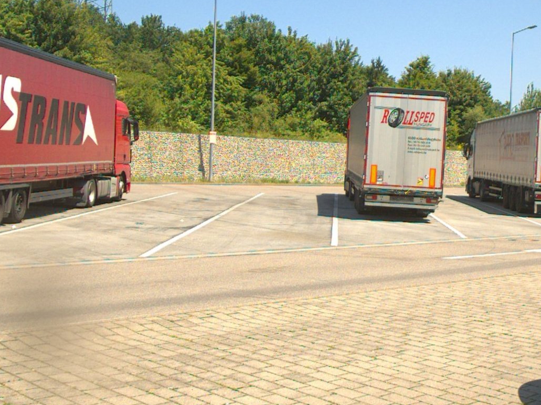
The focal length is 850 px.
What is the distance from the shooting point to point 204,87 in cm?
5142

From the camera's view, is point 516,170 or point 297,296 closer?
point 297,296

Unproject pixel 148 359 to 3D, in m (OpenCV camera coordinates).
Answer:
(-0.92, 1.13, 6.53)

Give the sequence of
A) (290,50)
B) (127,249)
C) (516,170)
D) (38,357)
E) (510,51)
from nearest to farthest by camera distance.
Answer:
(38,357)
(127,249)
(516,170)
(290,50)
(510,51)

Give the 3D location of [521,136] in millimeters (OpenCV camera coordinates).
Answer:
(10235, -2570, 33806)

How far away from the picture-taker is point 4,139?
64.0 ft

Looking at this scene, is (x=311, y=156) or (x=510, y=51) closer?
(x=311, y=156)

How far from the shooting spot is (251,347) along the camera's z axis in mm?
6933

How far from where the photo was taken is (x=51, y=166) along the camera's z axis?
2270cm

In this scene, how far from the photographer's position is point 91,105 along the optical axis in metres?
25.9

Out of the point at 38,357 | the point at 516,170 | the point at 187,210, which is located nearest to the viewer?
the point at 38,357

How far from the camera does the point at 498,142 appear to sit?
38.5m

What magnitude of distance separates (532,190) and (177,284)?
23.8 metres

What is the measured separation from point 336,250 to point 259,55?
1590 inches

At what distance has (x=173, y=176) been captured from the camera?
47369 millimetres

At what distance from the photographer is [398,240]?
68.1 ft

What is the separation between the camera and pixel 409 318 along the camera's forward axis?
27.3ft

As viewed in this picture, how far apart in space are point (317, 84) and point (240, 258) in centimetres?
4493

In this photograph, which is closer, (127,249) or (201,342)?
(201,342)

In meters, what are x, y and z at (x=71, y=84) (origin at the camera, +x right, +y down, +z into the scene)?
(-5.48, -3.12, 24.02)

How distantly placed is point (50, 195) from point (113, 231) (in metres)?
3.68

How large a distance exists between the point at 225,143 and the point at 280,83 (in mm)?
8703

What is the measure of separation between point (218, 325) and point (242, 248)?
9.84 meters
